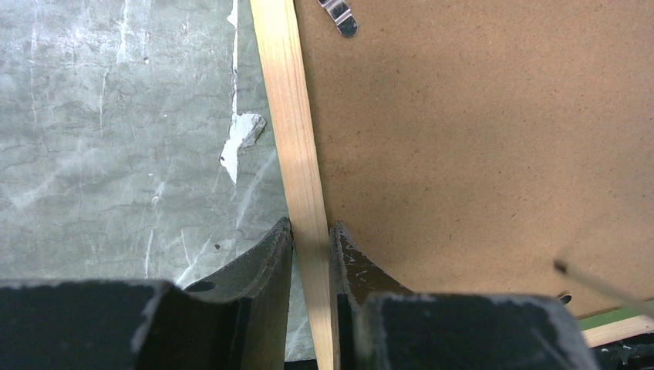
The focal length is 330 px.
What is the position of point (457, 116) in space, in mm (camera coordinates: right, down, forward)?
(59, -32, 149)

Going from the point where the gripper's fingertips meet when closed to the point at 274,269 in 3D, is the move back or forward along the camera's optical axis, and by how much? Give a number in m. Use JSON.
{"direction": "back", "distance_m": 0.059}

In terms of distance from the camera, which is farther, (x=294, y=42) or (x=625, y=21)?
(x=625, y=21)

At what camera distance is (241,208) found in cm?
15.3

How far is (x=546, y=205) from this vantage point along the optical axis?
0.170m

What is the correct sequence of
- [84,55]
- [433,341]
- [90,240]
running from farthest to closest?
[90,240]
[84,55]
[433,341]

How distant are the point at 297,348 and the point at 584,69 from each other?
19.9 cm

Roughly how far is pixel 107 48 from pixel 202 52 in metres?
0.034

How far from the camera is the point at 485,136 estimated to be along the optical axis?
15.4cm

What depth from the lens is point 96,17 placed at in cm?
12.1

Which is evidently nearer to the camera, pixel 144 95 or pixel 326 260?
pixel 144 95

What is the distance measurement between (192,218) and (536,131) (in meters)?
0.166

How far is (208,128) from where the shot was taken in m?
0.140

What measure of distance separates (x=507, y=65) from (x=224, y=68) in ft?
0.399

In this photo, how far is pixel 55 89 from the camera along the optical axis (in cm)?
12.6

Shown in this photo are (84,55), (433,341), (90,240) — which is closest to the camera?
(433,341)

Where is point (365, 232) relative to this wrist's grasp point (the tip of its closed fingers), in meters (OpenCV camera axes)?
(0.025, 0.004, 0.010)

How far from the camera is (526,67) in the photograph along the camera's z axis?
0.147 m

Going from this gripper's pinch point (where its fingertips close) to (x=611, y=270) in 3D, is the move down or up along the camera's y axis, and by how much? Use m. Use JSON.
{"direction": "down", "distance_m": 0.031}

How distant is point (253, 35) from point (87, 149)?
3.22 inches

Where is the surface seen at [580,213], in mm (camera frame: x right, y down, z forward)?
(135, 14, 175)

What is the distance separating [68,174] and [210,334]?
0.422 ft

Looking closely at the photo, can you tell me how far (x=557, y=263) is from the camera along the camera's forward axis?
183mm

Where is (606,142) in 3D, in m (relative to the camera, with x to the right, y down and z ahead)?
(0.140, -0.022, 0.164)

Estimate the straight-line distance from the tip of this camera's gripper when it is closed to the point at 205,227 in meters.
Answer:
0.049

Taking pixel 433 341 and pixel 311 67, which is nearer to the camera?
pixel 433 341

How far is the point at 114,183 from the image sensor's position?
0.458 feet
